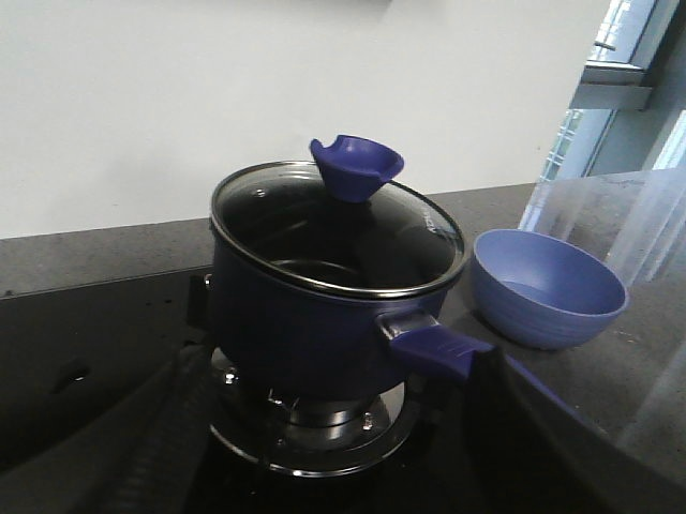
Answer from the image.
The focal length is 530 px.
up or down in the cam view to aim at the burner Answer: down
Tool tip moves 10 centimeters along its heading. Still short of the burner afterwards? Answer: yes
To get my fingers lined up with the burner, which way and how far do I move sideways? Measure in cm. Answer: left by 3.5
